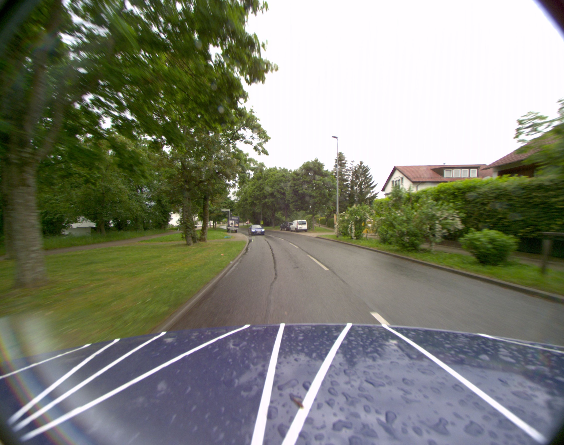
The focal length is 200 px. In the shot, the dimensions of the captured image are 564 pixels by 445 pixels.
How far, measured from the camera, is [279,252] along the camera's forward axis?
11.4m

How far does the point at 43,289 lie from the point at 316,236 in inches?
754

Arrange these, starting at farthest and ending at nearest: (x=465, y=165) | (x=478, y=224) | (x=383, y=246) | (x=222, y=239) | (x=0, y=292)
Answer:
(x=465, y=165), (x=222, y=239), (x=383, y=246), (x=478, y=224), (x=0, y=292)

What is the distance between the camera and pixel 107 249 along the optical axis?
12990mm

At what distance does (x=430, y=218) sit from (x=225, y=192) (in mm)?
12180

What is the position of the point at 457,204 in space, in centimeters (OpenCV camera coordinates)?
(813, -94, 923)

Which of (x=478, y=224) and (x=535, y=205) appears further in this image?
(x=478, y=224)

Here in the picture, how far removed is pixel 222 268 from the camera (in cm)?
690

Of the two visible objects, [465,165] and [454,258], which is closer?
[454,258]

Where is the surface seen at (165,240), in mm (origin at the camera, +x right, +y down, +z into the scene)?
(-11326, 1531, 19033)

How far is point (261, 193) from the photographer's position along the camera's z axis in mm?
42123

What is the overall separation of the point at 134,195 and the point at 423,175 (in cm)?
4092

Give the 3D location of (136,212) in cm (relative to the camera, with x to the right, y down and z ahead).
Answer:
(-1834, -152, 2482)

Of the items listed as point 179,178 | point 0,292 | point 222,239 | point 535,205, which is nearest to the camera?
point 0,292

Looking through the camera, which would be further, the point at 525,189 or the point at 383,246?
the point at 383,246

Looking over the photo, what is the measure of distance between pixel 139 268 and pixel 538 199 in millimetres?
13468

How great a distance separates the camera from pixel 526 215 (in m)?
6.69

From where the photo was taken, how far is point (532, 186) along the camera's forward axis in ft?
21.6

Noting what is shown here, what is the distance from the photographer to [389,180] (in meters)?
36.3

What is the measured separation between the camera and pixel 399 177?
33.7 m

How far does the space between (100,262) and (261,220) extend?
49296 mm

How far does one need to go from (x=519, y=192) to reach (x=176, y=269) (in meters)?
12.1

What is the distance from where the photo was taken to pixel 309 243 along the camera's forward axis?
14.6m
